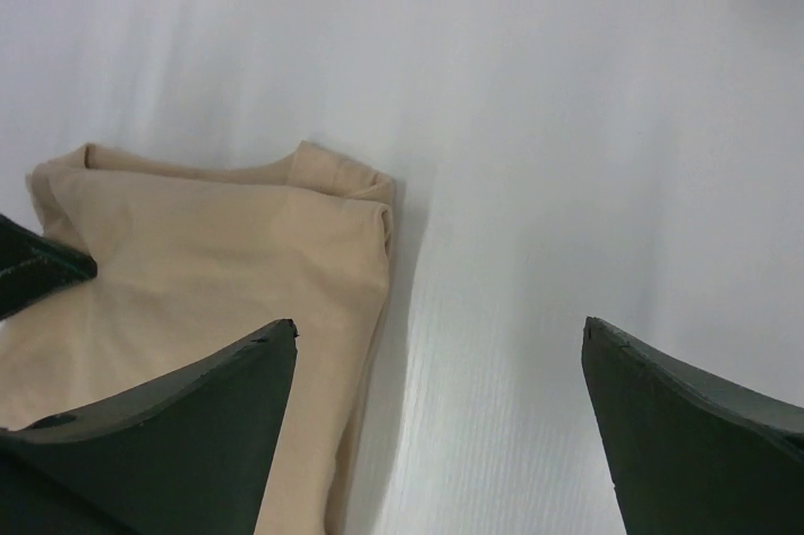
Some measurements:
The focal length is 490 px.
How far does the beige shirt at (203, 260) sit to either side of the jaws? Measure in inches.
left: 5.9

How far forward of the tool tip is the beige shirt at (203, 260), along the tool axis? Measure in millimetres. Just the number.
120

